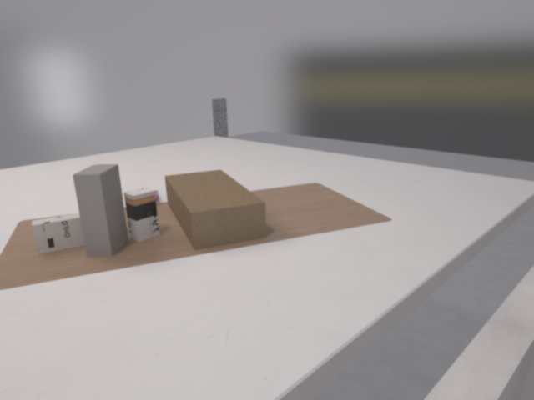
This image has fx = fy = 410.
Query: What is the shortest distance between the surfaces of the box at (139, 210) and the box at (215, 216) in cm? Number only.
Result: 3.8
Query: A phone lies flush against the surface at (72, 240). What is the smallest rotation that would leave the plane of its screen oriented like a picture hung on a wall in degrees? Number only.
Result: 0
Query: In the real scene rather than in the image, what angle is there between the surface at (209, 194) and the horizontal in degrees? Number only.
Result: 0
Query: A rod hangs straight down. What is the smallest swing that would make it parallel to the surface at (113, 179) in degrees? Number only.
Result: 0
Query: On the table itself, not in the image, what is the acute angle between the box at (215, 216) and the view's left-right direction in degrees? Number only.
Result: 68
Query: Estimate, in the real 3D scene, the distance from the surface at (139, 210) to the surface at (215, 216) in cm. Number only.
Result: 12.1
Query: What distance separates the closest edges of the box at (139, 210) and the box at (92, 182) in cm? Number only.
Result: 0.6
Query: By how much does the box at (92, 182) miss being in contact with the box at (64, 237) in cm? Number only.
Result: 2.0
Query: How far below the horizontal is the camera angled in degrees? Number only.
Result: 17
